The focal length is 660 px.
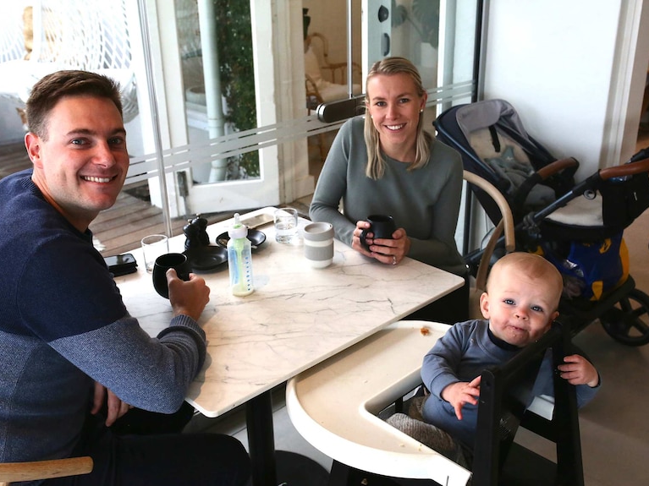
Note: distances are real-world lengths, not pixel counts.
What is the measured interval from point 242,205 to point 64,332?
166 centimetres

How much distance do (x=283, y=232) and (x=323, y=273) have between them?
279 millimetres

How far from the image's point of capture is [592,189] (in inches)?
96.1

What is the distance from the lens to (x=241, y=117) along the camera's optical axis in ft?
8.44

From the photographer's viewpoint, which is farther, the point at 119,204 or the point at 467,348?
the point at 119,204

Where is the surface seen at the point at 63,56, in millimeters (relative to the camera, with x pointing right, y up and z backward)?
(-800, 574, -2038)

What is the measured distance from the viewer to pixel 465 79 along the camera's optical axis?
330 centimetres

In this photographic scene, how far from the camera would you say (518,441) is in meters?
2.23

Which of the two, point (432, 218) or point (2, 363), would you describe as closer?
point (2, 363)

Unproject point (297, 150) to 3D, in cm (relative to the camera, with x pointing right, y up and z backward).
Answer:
(-11, 39, -277)

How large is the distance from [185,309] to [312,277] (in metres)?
0.37

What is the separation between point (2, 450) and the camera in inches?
46.2

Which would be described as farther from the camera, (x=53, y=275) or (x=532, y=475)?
(x=532, y=475)

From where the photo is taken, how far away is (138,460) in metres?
1.36

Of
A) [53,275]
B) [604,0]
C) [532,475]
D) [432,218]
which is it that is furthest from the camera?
[604,0]

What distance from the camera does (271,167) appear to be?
8.90 ft

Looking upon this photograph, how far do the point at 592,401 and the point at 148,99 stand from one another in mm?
1932

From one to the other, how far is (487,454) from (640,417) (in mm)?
1588

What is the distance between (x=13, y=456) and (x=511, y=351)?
3.15 feet

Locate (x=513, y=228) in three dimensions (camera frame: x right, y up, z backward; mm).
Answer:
(711, 54, -2483)

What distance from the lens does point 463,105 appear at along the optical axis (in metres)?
2.84

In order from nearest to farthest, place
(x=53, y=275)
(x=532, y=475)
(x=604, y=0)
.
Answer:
(x=53, y=275), (x=532, y=475), (x=604, y=0)

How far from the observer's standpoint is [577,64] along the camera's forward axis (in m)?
2.89
